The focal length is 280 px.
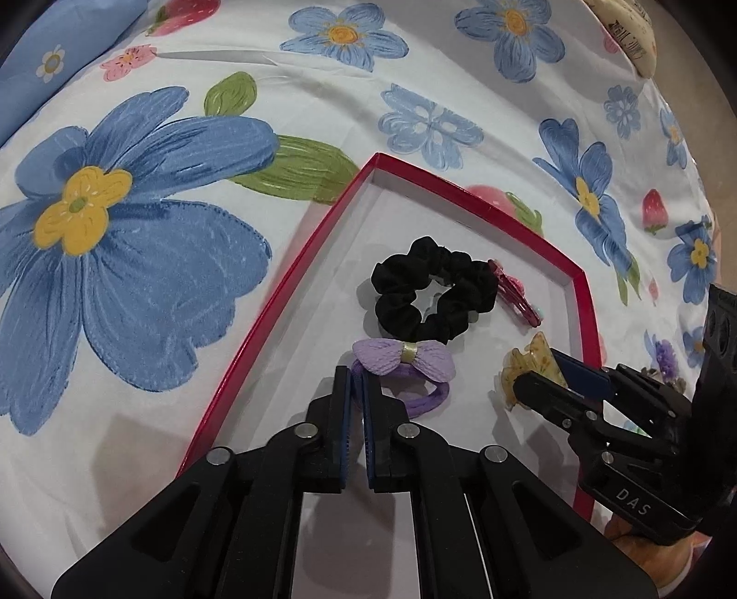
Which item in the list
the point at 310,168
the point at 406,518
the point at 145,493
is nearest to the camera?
the point at 145,493

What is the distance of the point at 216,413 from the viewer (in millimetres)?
90

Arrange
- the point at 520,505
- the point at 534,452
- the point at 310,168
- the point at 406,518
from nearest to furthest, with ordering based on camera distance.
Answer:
the point at 520,505 → the point at 406,518 → the point at 534,452 → the point at 310,168

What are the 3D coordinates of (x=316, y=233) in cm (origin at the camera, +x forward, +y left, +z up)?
(13.8, 1.9, 3.4)

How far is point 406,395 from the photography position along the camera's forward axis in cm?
12.9

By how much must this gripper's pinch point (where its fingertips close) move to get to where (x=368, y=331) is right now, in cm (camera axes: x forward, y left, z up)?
(1.3, -0.7, 2.1)

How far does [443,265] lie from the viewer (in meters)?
0.15

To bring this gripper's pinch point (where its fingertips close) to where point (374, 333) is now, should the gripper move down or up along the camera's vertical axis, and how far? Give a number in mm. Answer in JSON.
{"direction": "up", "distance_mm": 19}

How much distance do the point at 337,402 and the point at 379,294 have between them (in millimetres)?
78

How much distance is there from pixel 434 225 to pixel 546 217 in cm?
15.6

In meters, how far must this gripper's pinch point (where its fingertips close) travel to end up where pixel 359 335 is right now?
0.02

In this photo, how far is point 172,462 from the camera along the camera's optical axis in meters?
0.09

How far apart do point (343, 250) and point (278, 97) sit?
0.17m

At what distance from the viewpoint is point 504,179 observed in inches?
9.63

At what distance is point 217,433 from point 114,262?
10.4 centimetres

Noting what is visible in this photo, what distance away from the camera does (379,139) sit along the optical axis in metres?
0.22

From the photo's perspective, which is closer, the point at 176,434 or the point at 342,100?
the point at 176,434

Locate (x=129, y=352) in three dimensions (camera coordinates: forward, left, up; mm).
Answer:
(95, 100, -22)

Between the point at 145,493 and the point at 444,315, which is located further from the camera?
the point at 444,315

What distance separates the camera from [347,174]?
19.3cm

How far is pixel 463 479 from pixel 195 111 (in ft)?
0.92

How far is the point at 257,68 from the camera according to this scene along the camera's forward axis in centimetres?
19.4

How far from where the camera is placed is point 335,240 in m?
0.16

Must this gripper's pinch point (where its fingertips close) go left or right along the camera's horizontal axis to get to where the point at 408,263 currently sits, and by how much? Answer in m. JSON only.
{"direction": "right", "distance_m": 0.028}

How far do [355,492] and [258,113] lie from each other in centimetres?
26.1

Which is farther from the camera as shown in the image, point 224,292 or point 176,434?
point 224,292

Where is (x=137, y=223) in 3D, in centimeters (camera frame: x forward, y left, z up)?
(12.1, 12.3, 4.5)
